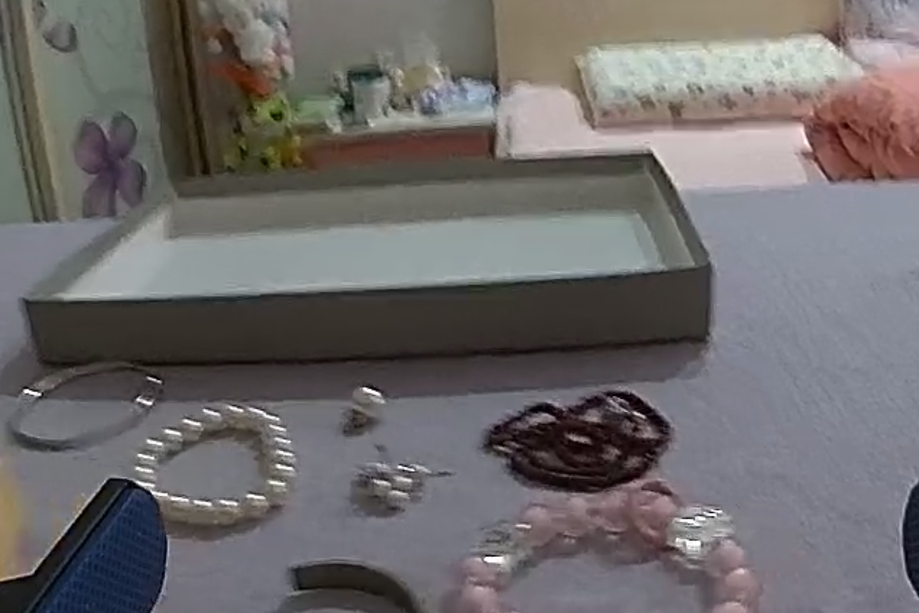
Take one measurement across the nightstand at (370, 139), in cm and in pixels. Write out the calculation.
Real span ~ 49.2 cm
Endpoints: (299, 144), (494, 133)
Span in pixels = sqrt((494 - 299)**2 + (144 - 133)**2) = 195 px
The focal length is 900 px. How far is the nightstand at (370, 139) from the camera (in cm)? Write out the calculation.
Depth = focal length * real span / span in pixels = 900 * 49.2 / 195 = 227.1 cm
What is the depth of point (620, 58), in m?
2.224
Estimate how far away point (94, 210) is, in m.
1.818
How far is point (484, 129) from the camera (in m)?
2.121
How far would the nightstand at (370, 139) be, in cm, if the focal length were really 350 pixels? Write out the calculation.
Depth = focal length * real span / span in pixels = 350 * 49.2 / 195 = 88.3 cm
